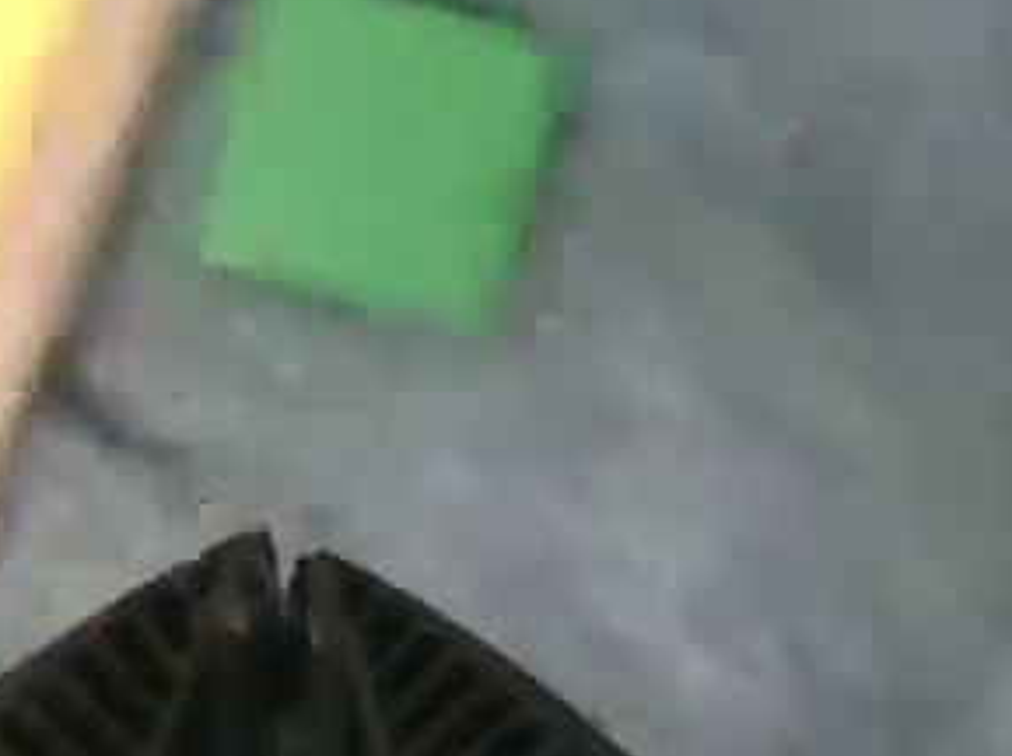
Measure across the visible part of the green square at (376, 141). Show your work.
True size: about 3.7 cm
Edge pixels: (223, 99), (537, 186)
Size in pixels = sqrt((537 - 223)^2 + (186 - 99)^2) = 326 px
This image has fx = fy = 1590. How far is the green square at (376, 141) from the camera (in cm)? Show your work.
Distance = focal length * true size / size in pixels = 1590 * 3.7 / 326 = 18.0 cm
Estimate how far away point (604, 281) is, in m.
0.190
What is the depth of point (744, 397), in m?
0.193
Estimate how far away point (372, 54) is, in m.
0.177
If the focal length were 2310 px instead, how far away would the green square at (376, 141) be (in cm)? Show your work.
Distance = focal length * true size / size in pixels = 2310 * 3.7 / 326 = 26.2 cm
